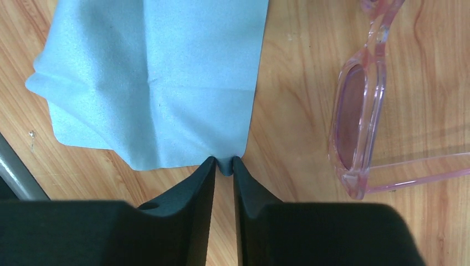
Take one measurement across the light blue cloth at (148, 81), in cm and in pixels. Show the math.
Physical span ≈ 12.4 cm
Opposite edges: (31, 76), (254, 87)
Span in the image = √((254 - 31)² + (87 - 76)²) = 223 px
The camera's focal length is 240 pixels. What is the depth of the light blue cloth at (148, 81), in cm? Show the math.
Distance from the camera = focal length · physical span / span in the image = 240 · 12.4 / 223 = 13.3 cm
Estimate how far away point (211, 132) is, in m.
0.144
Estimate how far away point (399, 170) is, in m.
0.150
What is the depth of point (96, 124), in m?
0.136
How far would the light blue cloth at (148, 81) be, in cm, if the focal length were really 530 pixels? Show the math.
Distance from the camera = focal length · physical span / span in the image = 530 · 12.4 / 223 = 29.5 cm
